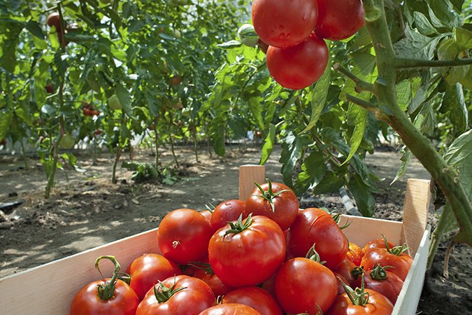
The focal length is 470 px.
In the depth comparison of the wooden slat at pixel column 415, row 212 and the ripe red tomato at pixel column 247, row 251, the closer one is the ripe red tomato.
From where the picture was taken, the tomato calyx at pixel column 110, row 283 is about 51 centimetres away.
For point column 245, row 258 versus the serrated leaf at pixel column 268, row 144, closer to the camera is point column 245, row 258.
